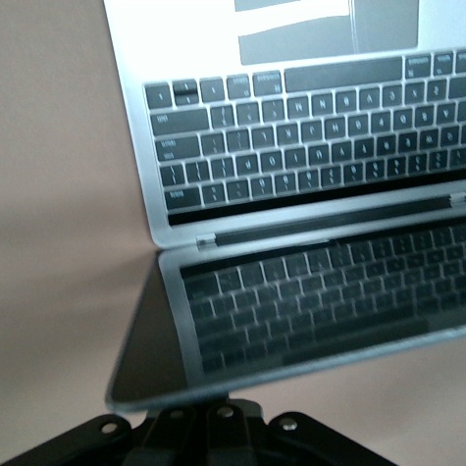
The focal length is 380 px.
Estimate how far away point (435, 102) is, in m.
0.30
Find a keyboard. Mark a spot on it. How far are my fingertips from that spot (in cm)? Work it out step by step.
Where the fingertips would meet: pixel (211, 383), depth ≈ 16.4 cm
Keyboard: pixel (246, 142), depth ≈ 28.2 cm
Ahead = object depth - fingertip depth = 28.2 - 16.4 = 11.8 cm
Right of the fingertips ≈ 1.9 cm
Down from the fingertips ≈ -13.4 cm
Straight-line distance = √(ahead² + right² + down²) = √(11.8² + 1.9² + (-13.4)²) = 18.0 cm
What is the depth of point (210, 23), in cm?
25.4
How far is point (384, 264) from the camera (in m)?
0.23
